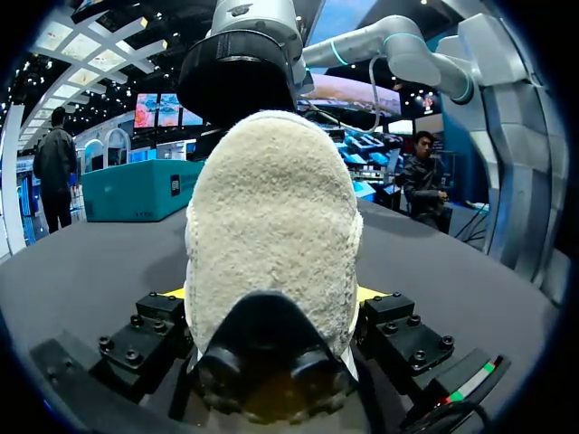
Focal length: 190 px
Question: How much further away from here is pixel x=163, y=81 than pixel x=180, y=261?
Answer: Roughly 319.6 cm farther from the camera.

Question: More than 14 cm between the camera and pixel x=280, y=147?
Answer: No.

Question: Can you tell if pixel x=123, y=194 is closer to the camera than pixel x=434, y=300?
Answer: No.

Question: Pick the farther one: pixel x=355, y=96 or pixel x=150, y=116.
Answer: Pixel x=150, y=116 lies farther out.

